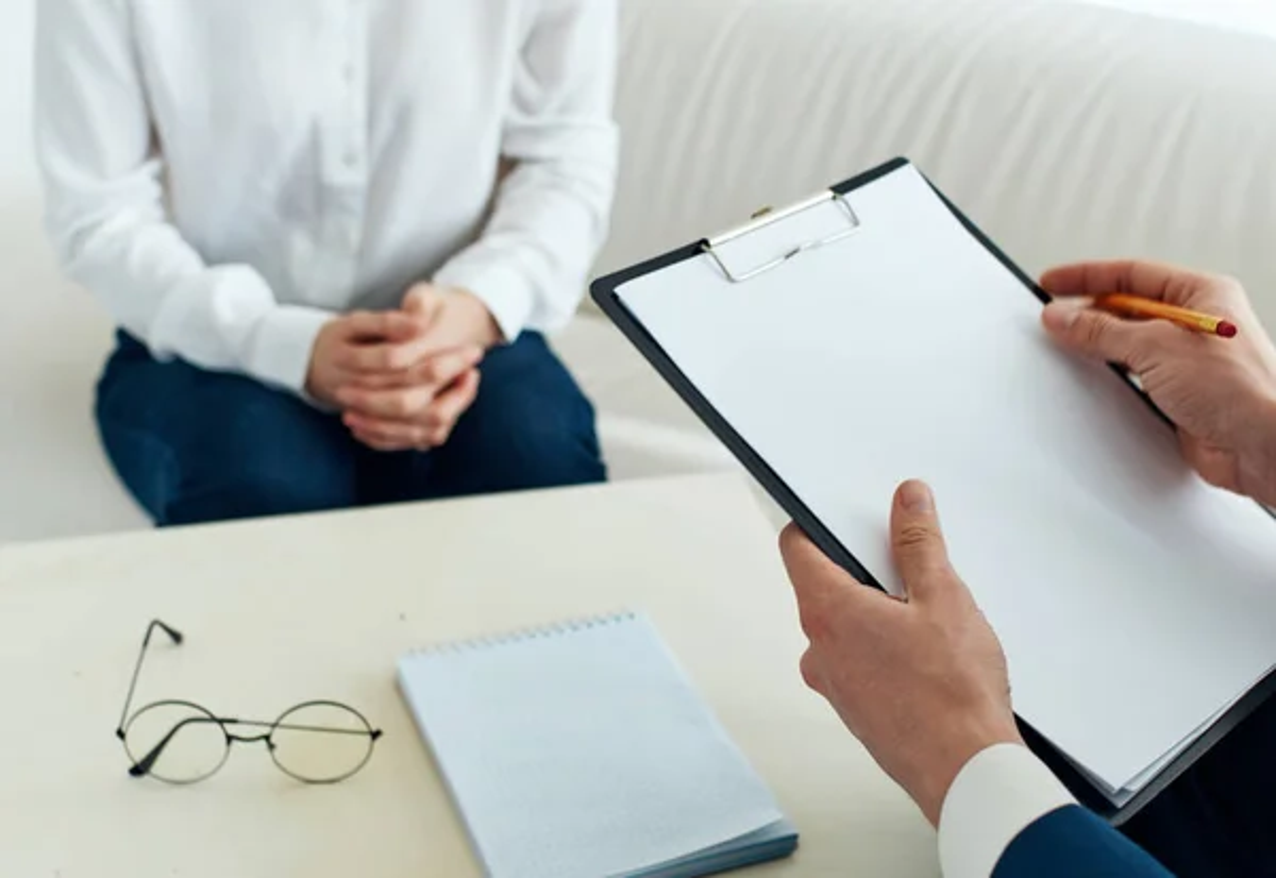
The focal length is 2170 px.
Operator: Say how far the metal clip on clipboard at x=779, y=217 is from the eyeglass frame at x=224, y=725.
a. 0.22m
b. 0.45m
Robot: b. 0.45m
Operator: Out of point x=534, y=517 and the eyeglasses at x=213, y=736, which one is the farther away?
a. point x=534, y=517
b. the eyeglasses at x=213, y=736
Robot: a. point x=534, y=517
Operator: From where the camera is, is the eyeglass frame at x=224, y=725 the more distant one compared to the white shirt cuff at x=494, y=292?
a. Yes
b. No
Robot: b. No
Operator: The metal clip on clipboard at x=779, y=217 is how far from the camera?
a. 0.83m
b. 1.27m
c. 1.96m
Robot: b. 1.27m
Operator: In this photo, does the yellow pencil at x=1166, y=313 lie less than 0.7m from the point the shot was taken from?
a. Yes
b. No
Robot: b. No
